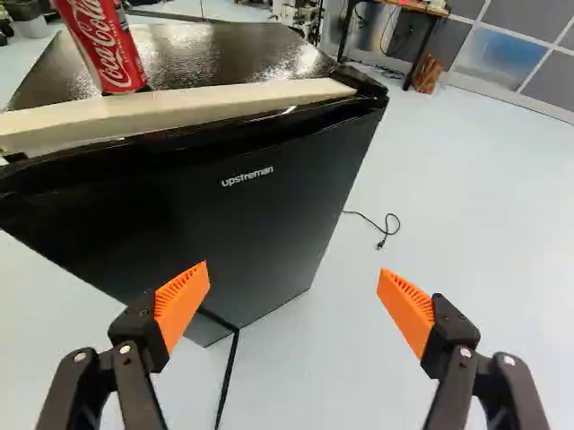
Depth reading at the spot at pixel [318, 128], in inches? Tell me briefly.
Answer:
Its depth is about 11.7 inches.
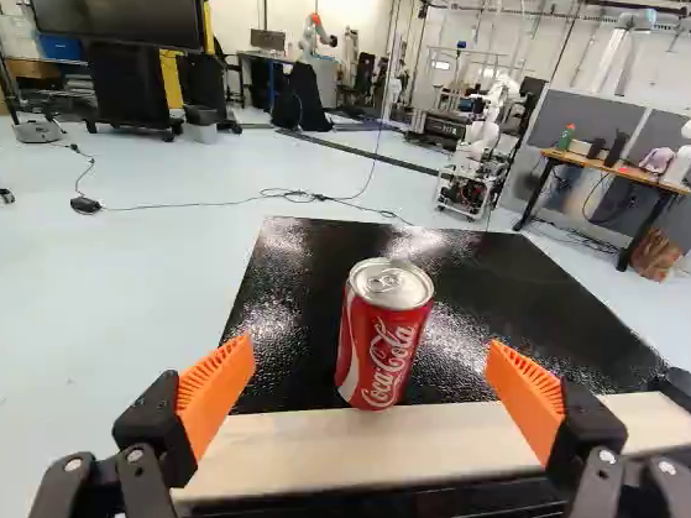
Depth reading at the spot at pixel [681, 313], in inches? Tell me briefly.
Answer:
Its depth is about 71.2 inches.
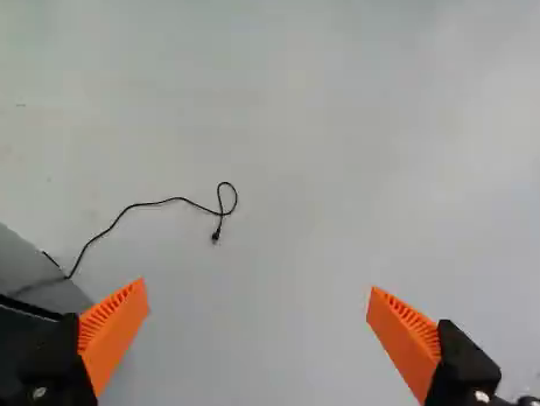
Depth reading at the spot at pixel [197, 13], in inches? Tell me briefly.
Answer:
Its depth is about 72.4 inches.
